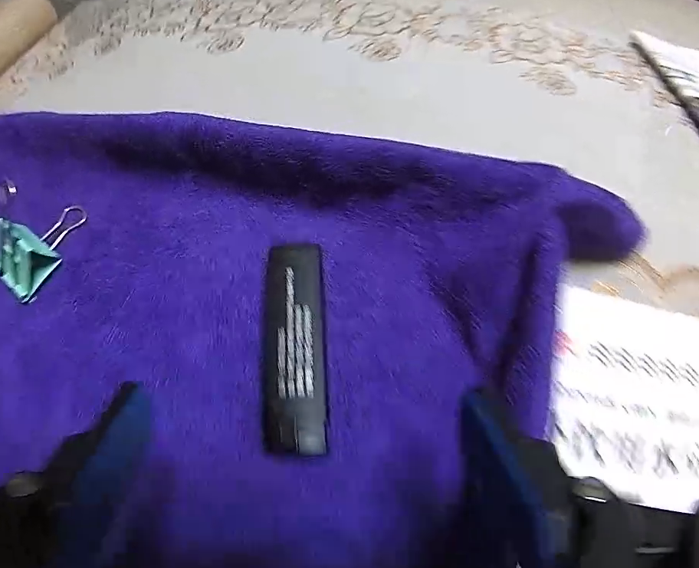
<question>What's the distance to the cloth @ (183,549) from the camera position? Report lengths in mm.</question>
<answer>132 mm.</answer>
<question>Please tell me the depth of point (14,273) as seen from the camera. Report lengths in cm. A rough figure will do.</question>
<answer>18 cm.</answer>
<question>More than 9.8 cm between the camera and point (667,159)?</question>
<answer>Yes.</answer>
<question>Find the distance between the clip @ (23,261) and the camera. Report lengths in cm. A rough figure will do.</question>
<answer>18 cm.</answer>
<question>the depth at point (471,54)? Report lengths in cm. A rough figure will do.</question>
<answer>27 cm.</answer>
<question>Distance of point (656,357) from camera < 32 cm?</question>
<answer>Yes.</answer>
